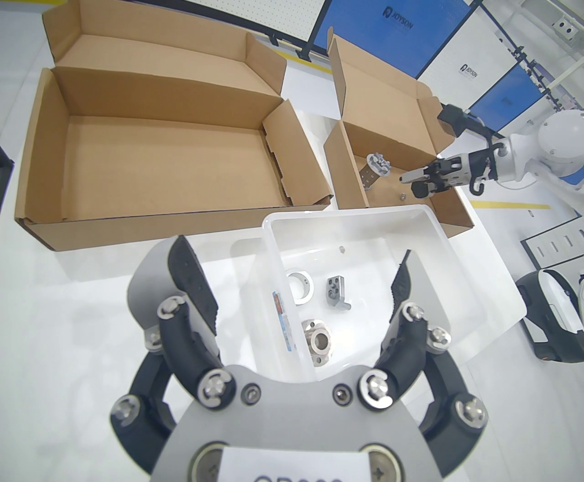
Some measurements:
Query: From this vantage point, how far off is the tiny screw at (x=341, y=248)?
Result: 36.7 cm
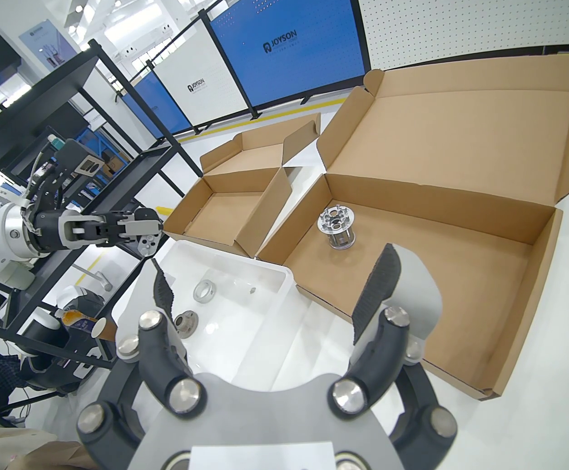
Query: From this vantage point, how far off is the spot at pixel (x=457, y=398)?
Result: 20.7 cm
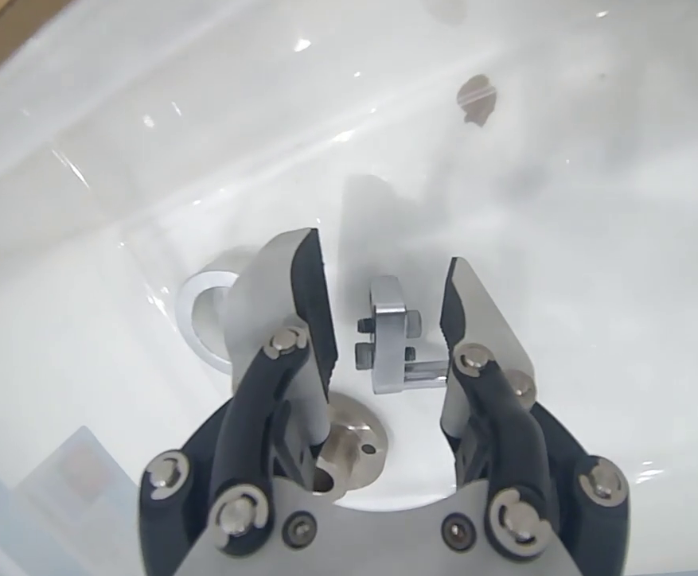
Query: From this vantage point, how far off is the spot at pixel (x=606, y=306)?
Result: 12.1 cm
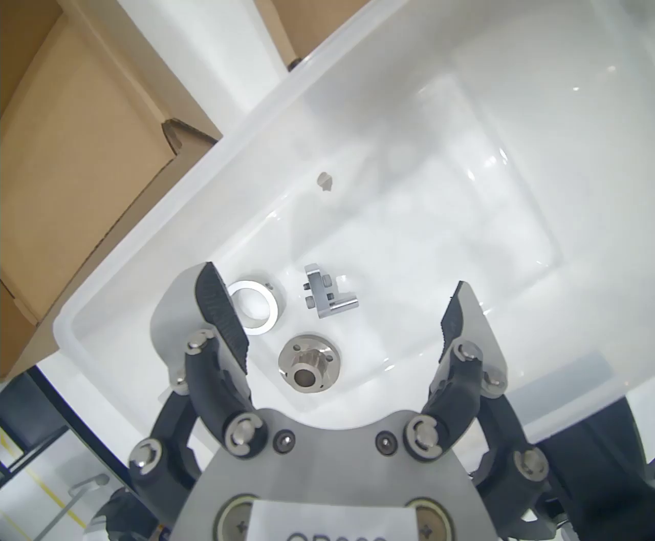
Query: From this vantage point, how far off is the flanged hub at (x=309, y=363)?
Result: 20.4 cm
